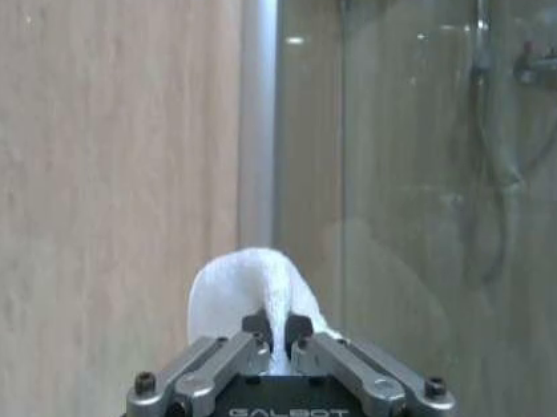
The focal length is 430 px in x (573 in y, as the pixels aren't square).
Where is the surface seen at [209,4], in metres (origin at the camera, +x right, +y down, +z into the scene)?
(-0.061, -0.134, 0.373)

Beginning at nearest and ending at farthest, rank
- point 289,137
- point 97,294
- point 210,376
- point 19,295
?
point 210,376
point 19,295
point 97,294
point 289,137

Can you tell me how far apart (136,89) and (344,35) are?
0.293 meters

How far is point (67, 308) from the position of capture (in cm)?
22.2

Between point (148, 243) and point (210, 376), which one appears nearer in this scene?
point (210, 376)

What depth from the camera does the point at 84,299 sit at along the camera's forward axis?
234 mm

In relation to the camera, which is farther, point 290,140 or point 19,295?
point 290,140

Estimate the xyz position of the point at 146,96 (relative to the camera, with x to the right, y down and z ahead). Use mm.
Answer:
(-89, -57, 287)

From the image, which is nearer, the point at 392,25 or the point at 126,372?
the point at 126,372

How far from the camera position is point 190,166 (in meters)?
0.348

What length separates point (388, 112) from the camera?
505 millimetres

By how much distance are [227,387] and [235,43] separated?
0.336 metres

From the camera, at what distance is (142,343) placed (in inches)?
11.43

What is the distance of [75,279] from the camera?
0.227 meters

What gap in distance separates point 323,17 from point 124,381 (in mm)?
358

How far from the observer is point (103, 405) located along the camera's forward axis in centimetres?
25.3

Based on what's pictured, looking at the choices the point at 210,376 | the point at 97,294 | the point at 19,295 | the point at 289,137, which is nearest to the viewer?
the point at 210,376

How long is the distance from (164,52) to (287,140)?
0.193 metres

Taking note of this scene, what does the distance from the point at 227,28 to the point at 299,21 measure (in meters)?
0.104

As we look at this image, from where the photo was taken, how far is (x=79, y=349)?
0.762 feet

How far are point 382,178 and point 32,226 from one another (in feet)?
1.284

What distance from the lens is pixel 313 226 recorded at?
0.484 metres

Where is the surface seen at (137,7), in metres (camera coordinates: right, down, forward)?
(-0.092, -0.098, 0.273)
